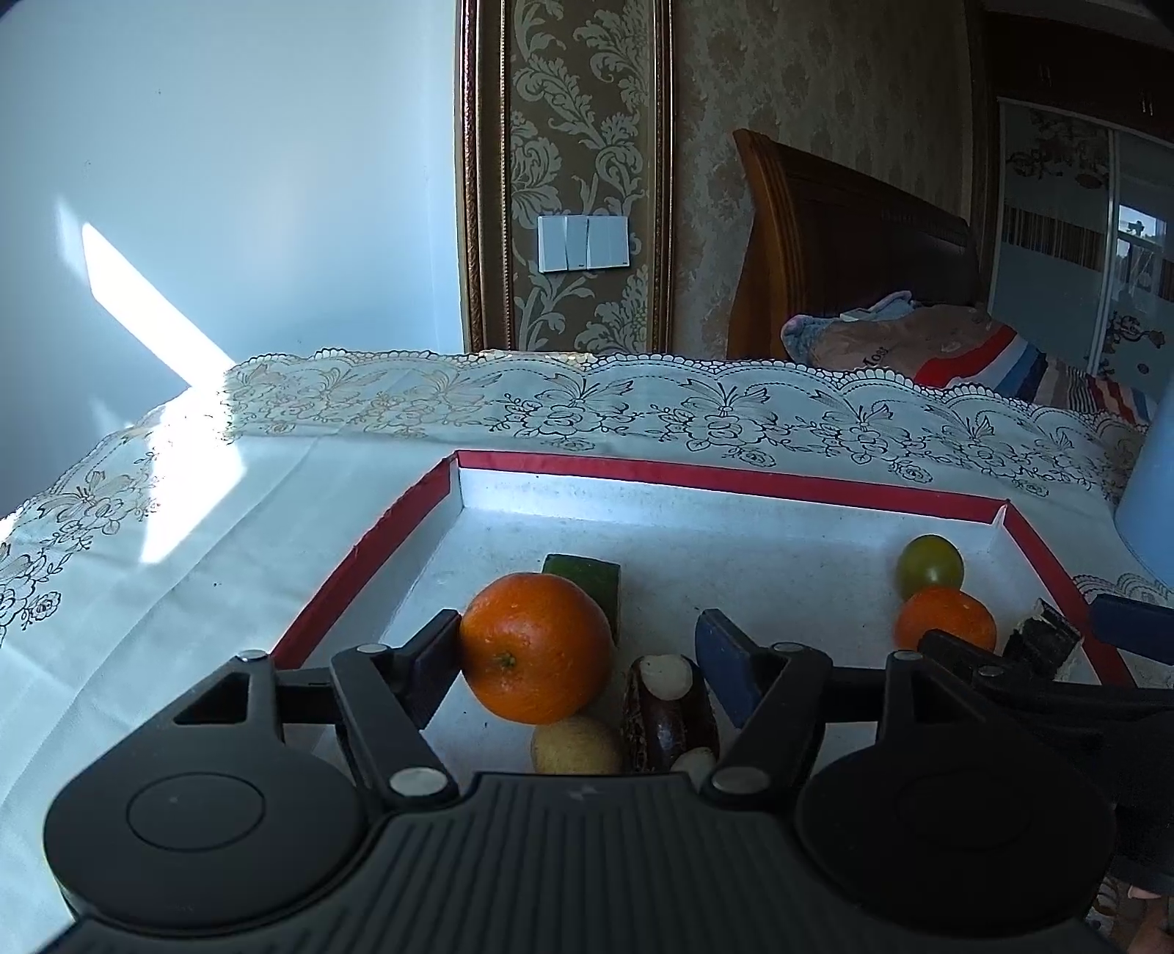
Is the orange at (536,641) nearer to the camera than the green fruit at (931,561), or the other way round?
The orange
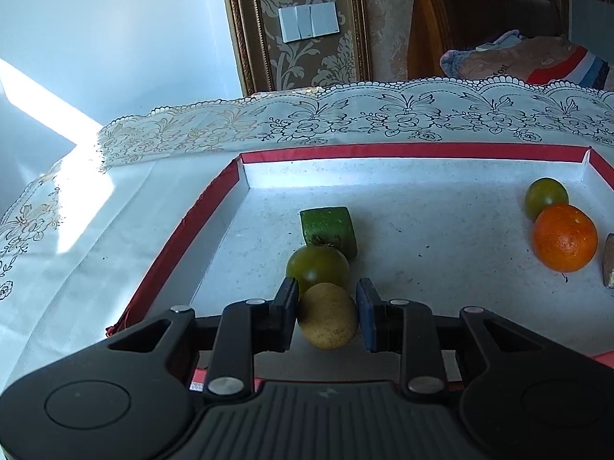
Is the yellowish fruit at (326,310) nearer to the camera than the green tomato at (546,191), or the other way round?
The yellowish fruit
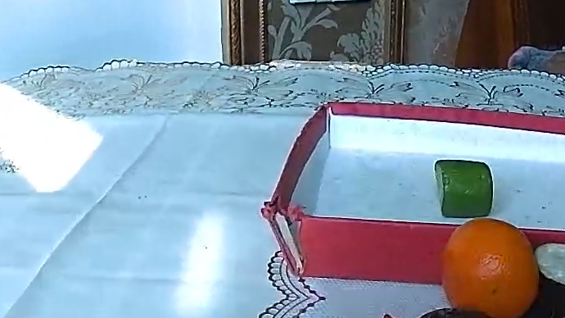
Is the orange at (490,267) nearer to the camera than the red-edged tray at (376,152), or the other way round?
The orange
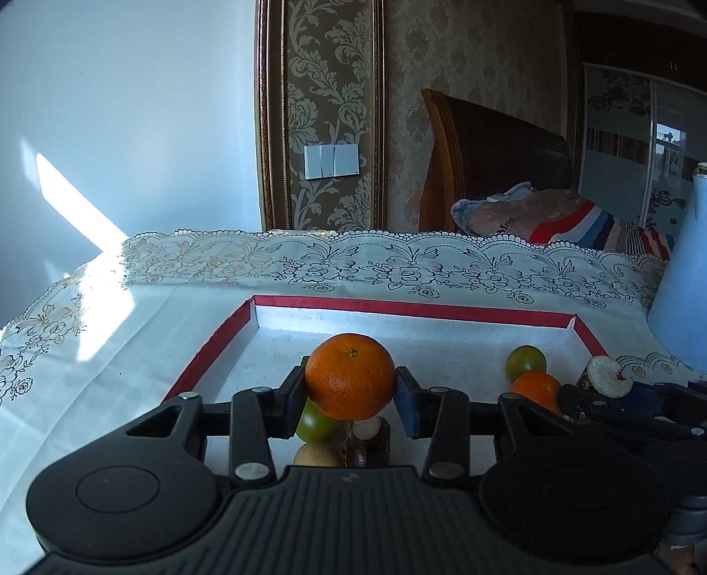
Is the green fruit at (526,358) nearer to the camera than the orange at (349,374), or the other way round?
The orange
